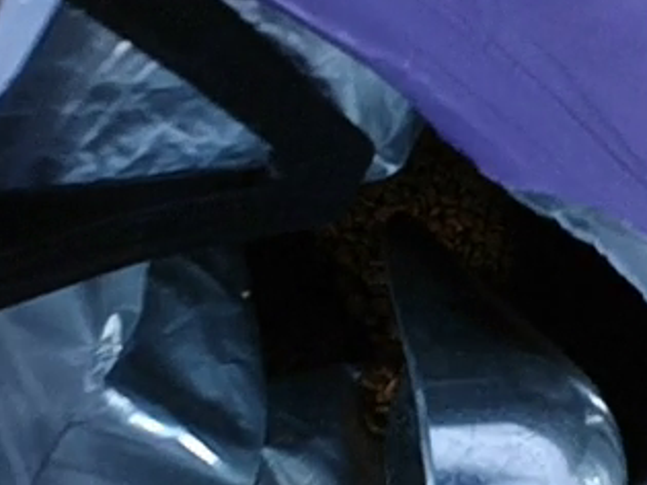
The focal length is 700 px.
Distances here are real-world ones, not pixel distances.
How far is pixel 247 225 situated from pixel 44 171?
0.030 m

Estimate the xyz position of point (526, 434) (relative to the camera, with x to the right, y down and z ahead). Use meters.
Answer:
(0.028, 0.027, 0.091)

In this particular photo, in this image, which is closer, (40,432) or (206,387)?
(40,432)

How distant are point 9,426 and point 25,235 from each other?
0.172ft

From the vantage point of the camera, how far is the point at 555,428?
9.2 centimetres

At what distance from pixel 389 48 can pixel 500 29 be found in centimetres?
1.4

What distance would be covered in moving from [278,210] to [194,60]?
0.095ft

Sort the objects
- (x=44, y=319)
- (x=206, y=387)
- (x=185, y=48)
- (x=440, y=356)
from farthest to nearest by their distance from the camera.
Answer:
(x=206, y=387) → (x=44, y=319) → (x=440, y=356) → (x=185, y=48)

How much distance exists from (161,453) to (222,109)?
0.275ft

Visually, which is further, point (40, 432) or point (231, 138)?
point (40, 432)

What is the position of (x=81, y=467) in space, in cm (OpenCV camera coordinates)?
(-5.0, 4.4, 13.0)

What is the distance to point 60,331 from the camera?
0.426 feet

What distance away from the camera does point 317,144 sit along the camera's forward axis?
9.6 centimetres

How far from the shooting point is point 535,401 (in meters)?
0.095

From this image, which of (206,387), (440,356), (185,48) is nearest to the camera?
(185,48)

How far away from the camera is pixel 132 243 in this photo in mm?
95

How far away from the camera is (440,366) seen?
99 mm

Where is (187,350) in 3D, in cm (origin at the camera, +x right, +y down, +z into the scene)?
(-3.0, 2.4, 15.2)

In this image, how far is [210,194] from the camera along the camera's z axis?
0.096 meters

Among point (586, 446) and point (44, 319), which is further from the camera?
point (44, 319)

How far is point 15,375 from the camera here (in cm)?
12.0

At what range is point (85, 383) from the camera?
0.451ft
